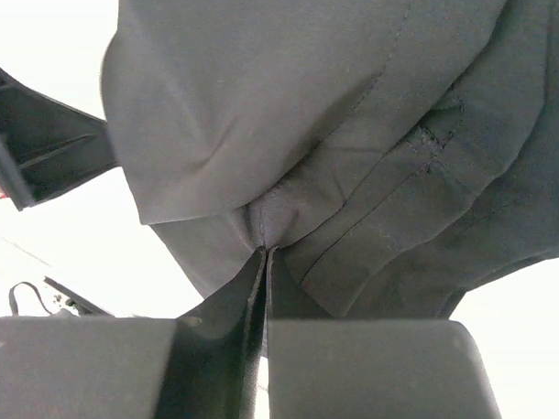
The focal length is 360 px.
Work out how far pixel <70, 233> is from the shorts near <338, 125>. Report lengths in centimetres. About 44.4 centimetres
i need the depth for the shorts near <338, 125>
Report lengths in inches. About 5.4 inches
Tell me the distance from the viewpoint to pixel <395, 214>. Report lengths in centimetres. About 13.6 centimetres
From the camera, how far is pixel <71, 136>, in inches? About 8.7 inches
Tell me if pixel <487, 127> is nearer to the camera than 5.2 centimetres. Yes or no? No
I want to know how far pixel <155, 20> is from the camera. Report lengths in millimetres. About 158 millimetres
